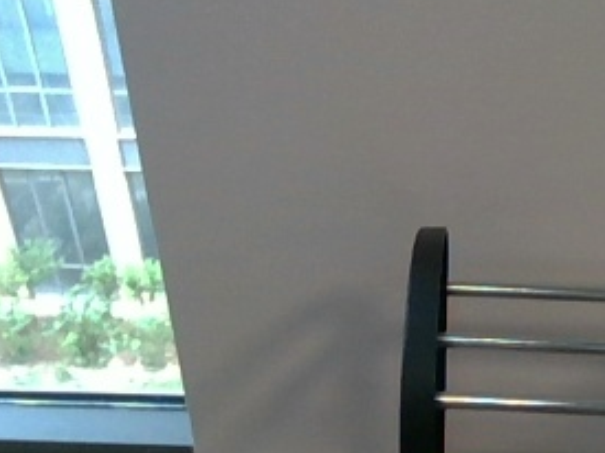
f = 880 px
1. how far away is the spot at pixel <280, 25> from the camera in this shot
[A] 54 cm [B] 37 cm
A
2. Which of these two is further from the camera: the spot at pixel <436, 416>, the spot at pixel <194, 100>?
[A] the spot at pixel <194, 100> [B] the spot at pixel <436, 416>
A
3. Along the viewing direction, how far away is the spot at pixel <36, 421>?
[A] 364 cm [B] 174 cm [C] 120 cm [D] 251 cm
C
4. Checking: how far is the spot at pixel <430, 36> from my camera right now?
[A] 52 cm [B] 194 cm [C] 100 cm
A
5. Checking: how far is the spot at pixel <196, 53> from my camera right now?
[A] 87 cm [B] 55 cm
B
